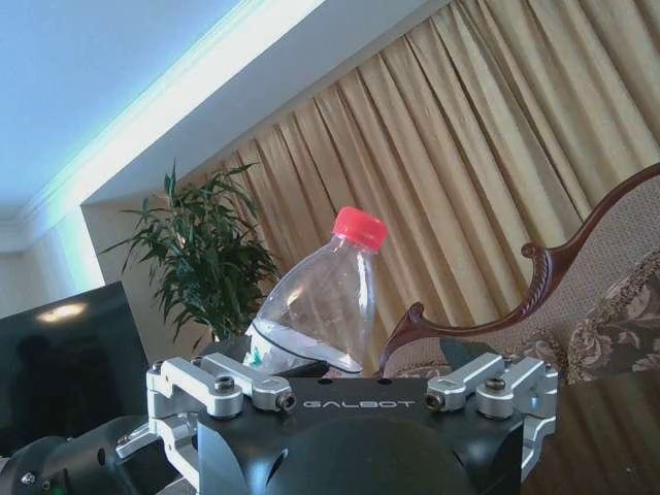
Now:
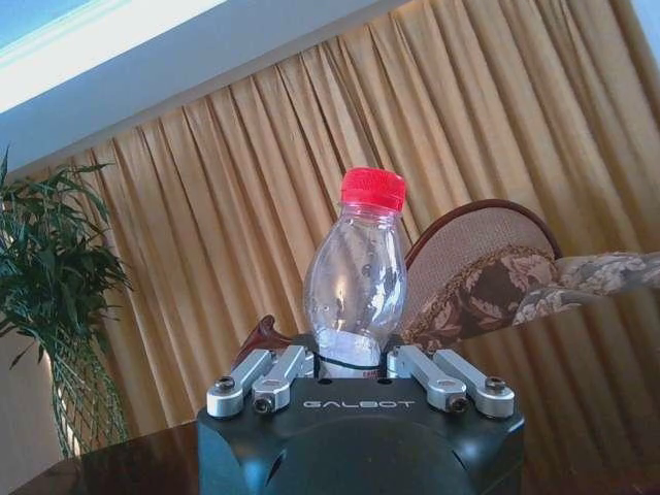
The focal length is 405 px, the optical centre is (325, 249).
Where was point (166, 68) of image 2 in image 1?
[297, 62]
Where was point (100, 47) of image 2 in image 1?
[239, 55]
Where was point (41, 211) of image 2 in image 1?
[203, 213]
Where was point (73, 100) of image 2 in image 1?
[220, 109]
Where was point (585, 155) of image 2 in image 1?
out of view
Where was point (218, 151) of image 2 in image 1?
[351, 137]
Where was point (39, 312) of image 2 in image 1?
[209, 303]
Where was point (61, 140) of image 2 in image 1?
[213, 147]
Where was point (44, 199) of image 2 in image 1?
[205, 202]
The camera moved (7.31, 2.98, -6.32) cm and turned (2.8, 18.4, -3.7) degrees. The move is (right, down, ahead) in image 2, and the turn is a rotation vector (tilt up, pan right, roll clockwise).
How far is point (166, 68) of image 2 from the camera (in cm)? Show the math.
Match in image 1: (297, 62)
Lens distortion: small
Corrected for the turn = (297, 62) rotated by (-2.8, -18.4, 3.7) degrees = (173, 67)
Parallax in x = 173 - 166 = 7 px, too small to triangulate
Depth by eye ~ 208.2 cm
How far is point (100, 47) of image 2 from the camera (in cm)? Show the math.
Match in image 1: (239, 55)
Lens distortion: small
Corrected for the turn = (239, 55) rotated by (-2.8, -18.4, 3.7) degrees = (106, 46)
Parallax in x = 106 - 100 = 6 px, too small to triangulate
Depth by eye ~ 183.3 cm
